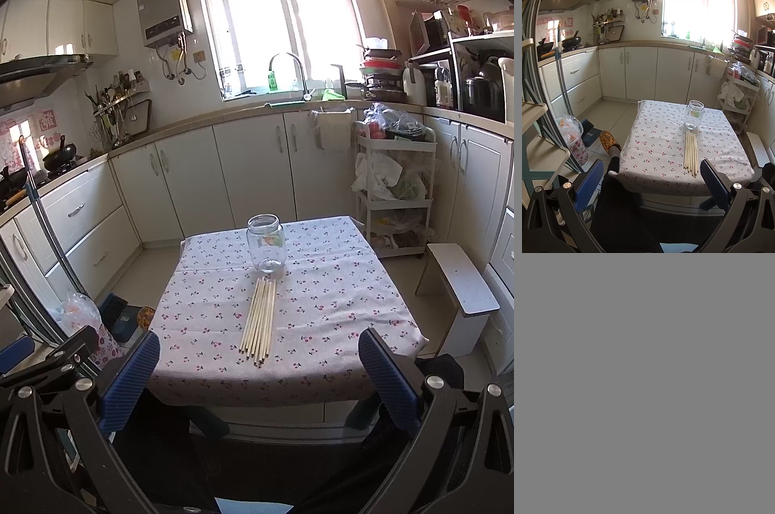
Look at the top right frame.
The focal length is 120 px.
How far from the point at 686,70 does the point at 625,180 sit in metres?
1.13

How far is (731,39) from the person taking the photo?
3.469 ft

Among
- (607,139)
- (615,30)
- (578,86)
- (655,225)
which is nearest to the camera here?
(655,225)

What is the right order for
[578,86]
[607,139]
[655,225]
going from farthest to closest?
1. [578,86]
2. [607,139]
3. [655,225]

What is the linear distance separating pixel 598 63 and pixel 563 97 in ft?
2.65

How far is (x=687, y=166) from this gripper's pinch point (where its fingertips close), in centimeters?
28.3

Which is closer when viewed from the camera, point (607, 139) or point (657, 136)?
point (657, 136)

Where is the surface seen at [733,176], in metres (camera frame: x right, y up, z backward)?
(0.298, -0.176, -0.315)

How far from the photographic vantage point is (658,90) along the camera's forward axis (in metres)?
1.31

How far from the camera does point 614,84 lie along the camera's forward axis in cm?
139.2

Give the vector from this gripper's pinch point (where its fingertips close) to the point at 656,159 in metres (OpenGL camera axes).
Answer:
(0.024, -0.076, -0.256)

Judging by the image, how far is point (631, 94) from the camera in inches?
56.34

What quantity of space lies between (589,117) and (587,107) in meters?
0.14

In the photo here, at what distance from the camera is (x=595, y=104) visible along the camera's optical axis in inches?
57.44

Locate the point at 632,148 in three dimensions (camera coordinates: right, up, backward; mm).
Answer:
(-55, -76, -420)

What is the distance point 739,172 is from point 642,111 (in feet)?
1.74

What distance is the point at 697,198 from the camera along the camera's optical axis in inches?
25.04

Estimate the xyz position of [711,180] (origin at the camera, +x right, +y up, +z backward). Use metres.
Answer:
(0.052, -0.044, -0.082)

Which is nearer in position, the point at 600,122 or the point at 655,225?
the point at 655,225

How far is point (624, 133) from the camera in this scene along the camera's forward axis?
110.4 centimetres

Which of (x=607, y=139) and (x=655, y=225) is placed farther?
(x=607, y=139)

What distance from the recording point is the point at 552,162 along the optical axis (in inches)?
10.22

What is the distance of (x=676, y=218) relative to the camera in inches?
21.12

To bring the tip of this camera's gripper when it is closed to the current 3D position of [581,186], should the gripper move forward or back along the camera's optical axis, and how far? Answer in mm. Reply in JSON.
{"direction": "back", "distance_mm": 62}

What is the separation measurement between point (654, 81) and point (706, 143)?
38.91 inches

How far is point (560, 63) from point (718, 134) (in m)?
1.01

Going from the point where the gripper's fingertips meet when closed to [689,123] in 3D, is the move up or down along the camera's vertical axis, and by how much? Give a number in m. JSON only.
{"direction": "up", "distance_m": 0.049}
